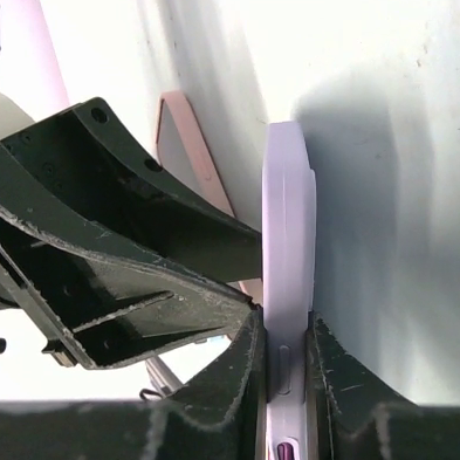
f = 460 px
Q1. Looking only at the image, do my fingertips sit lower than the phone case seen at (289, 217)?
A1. yes

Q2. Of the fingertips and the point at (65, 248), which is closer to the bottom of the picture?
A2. the fingertips

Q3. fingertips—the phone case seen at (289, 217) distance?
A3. about 4 centimetres

